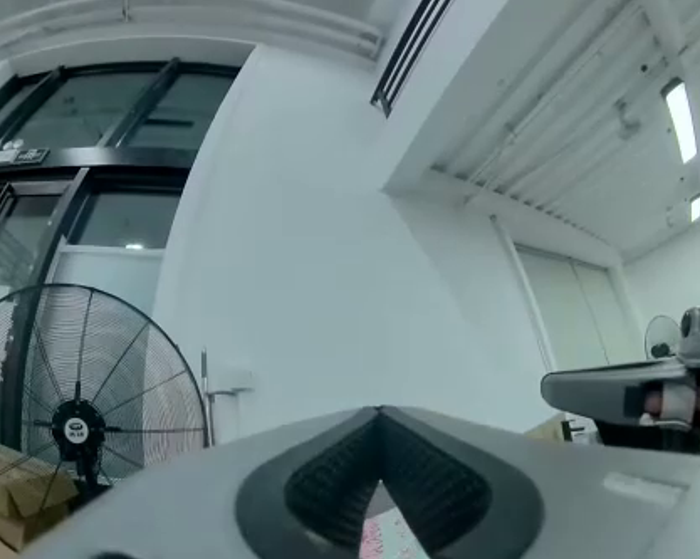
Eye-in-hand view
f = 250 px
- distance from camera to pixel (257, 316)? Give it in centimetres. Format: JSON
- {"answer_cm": 100.5}
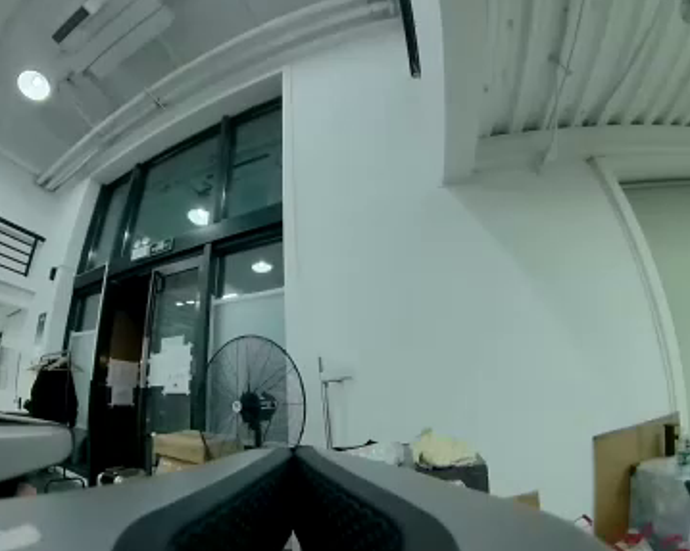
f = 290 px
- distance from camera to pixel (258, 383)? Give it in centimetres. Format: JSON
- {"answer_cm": 152.1}
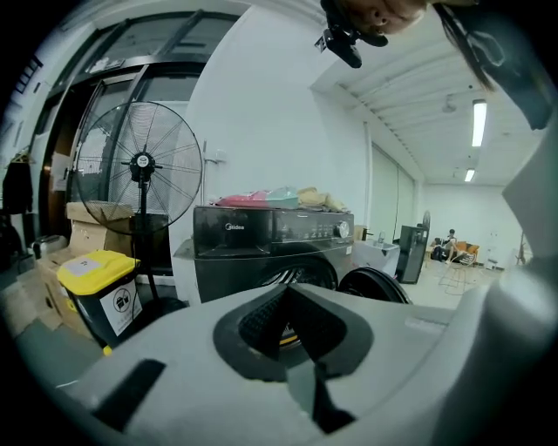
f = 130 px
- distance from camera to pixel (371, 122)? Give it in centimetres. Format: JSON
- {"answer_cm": 162.9}
